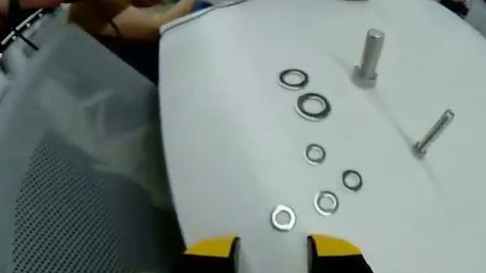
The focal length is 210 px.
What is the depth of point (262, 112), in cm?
20.1
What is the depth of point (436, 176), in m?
0.146
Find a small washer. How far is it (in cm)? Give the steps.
Pixel: (281, 210)
Opposite edges: (271, 218), (295, 218)
Size in the image = 295 - 271 = 24 px
True size ~ 1.8 cm
Depth = focal length * true size / size in the image = 210 * 1.8 / 24 = 15.8 cm
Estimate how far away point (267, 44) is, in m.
0.272
